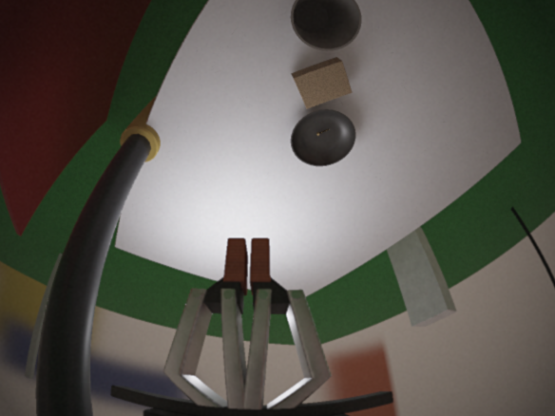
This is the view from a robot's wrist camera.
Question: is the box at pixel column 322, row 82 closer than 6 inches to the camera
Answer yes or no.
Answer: no

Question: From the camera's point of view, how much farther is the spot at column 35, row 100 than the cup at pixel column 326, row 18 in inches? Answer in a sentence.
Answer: Depth-wise, the spot at column 35, row 100 exceeds the cup at pixel column 326, row 18 by 1.9 inches.

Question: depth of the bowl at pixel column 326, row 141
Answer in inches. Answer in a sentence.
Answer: From the viewpoint of this photo, the bowl at pixel column 326, row 141 is 18.9 inches away.

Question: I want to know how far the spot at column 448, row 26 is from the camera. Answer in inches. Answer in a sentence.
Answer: The camera is separated from the spot at column 448, row 26 by 11.2 inches.

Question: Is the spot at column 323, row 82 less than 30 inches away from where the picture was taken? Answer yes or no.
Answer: yes

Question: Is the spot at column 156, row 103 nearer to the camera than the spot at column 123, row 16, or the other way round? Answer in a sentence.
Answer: Out of the spot at column 123, row 16 and the spot at column 156, row 103, closest to the camera is the spot at column 156, row 103.

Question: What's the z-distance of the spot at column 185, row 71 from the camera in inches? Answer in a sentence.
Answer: The camera is separated from the spot at column 185, row 71 by 14.0 inches.

